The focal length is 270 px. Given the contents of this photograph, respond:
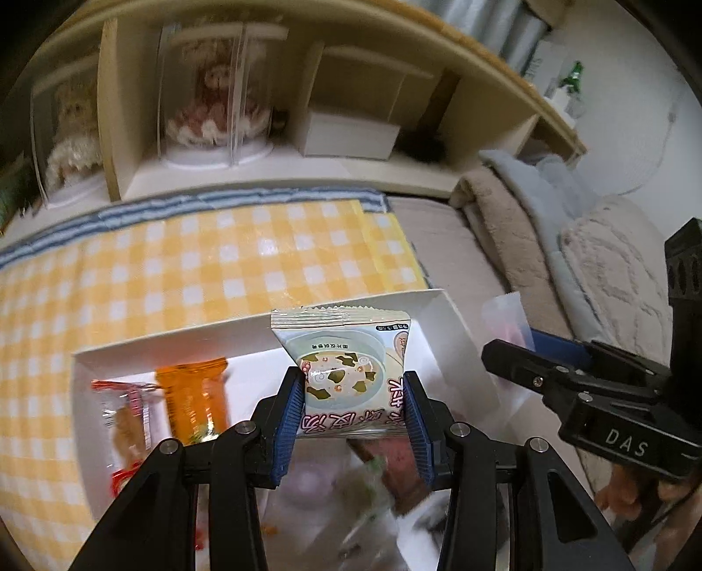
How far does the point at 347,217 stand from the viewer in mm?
280

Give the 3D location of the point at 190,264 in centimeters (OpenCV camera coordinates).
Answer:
(-13.2, -3.5, 20.3)

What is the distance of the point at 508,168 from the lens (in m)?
0.357

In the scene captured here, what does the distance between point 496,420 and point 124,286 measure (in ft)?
1.038

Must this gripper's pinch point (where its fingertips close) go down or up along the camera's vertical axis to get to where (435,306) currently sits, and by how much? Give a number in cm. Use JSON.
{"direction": "up", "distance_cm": 3.5}

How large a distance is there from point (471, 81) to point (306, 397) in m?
0.683

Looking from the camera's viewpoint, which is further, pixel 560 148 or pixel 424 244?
pixel 560 148

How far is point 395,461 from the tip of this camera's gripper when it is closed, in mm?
94

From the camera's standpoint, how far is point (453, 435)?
0.072 metres

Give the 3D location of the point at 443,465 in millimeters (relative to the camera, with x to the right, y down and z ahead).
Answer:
(25, 43, 65)

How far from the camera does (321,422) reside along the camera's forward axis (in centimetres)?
10.8

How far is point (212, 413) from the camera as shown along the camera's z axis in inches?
6.11

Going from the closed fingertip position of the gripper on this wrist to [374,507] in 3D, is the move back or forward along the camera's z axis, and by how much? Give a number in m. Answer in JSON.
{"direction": "forward", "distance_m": 0.022}

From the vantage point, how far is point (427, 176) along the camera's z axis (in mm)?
449

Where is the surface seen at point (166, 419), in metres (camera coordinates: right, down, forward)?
(-0.120, 0.073, 0.143)

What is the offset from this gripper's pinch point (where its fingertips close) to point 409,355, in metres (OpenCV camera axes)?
(0.050, 0.007, 0.103)

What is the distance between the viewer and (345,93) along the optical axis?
13.72 inches

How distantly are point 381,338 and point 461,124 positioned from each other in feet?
2.006

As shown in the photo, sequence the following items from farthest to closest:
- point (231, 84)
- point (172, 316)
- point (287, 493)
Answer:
1. point (231, 84)
2. point (172, 316)
3. point (287, 493)

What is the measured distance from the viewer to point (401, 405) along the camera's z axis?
4.36 inches

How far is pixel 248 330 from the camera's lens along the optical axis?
17.8 centimetres

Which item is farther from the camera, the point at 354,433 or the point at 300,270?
the point at 300,270

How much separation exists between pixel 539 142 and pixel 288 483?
30.42 inches

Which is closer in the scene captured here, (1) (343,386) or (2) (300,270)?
(1) (343,386)

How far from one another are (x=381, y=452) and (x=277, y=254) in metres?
0.179

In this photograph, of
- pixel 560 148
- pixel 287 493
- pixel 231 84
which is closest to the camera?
pixel 287 493

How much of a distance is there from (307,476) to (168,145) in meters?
0.371
